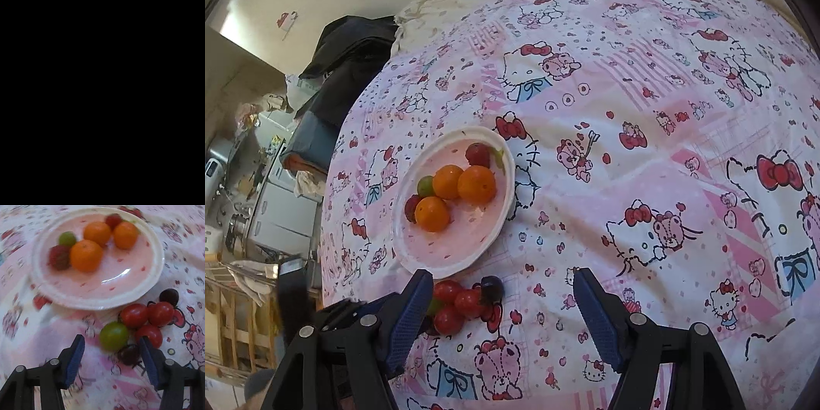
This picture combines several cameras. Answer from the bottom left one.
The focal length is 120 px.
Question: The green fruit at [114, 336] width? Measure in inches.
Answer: approximately 1.3 in

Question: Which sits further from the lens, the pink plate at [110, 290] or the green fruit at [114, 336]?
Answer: the pink plate

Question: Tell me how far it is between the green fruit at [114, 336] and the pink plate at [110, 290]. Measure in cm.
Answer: approximately 6.1 cm

